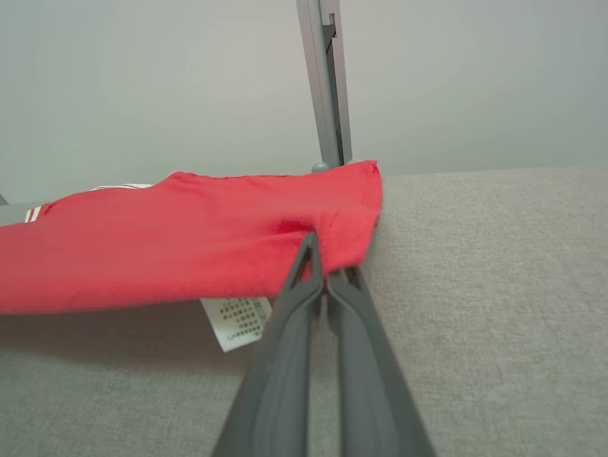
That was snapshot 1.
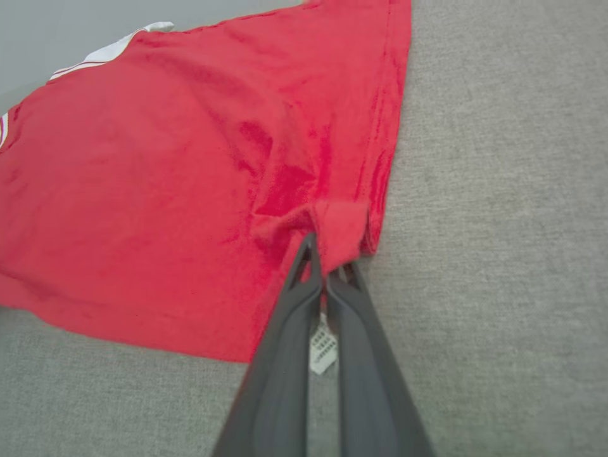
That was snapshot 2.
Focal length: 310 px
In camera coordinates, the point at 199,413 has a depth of 13.8 centimeters.
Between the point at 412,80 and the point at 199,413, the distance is 21.0 centimeters.
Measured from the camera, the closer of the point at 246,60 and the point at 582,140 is the point at 582,140.
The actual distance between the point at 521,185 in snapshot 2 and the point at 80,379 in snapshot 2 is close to 23.9 centimeters.
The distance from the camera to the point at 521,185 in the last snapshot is 13.2 centimeters.
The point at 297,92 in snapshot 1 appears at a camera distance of 56.3 centimeters.
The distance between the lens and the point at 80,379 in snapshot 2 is 16.5 centimeters.
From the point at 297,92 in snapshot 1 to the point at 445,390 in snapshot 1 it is 53.7 centimeters.
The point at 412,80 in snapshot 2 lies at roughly 18.3 centimeters from the camera.
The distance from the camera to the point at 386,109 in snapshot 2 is 17.1 centimeters.
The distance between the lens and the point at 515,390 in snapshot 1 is 13.9 centimeters.
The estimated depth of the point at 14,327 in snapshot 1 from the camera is 23.9 centimeters.
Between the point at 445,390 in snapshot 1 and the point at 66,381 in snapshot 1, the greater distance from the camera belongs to the point at 66,381 in snapshot 1.
